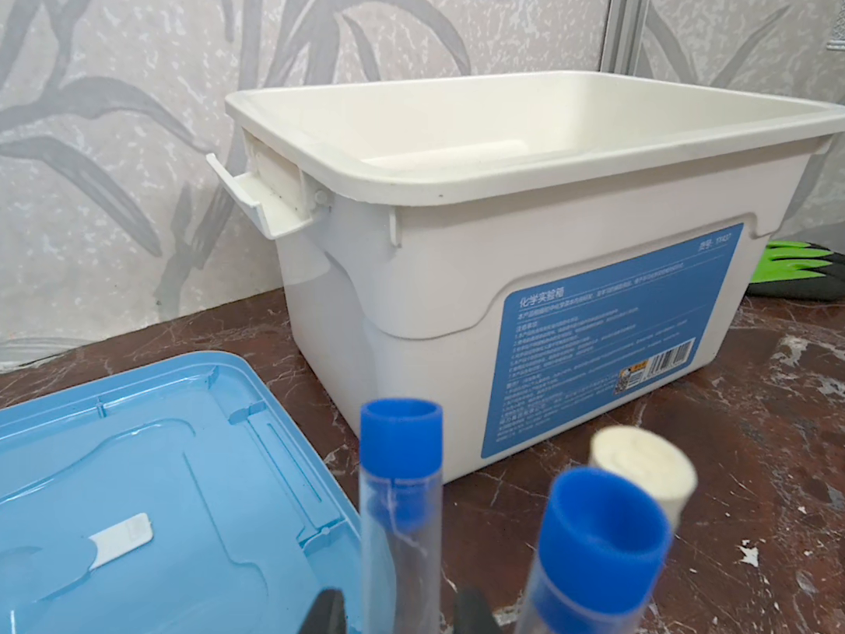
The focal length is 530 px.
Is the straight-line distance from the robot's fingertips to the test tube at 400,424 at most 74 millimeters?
yes
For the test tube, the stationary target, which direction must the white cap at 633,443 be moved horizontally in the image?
left
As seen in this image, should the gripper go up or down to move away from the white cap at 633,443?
down
